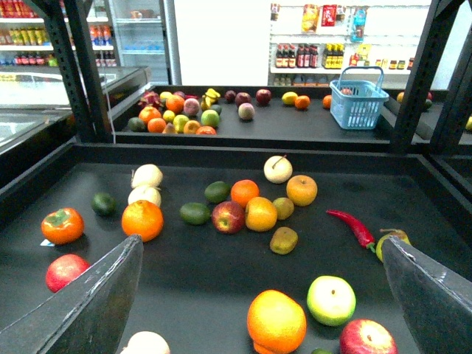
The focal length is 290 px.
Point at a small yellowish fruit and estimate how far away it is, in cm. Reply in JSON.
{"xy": [282, 207], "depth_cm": 77.8}
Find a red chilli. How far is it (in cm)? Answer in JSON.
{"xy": [352, 226], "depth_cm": 73.7}
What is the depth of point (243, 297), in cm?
57.9
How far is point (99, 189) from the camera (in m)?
0.922
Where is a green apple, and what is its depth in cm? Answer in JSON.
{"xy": [332, 299], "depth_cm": 50.2}
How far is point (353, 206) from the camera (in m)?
0.835
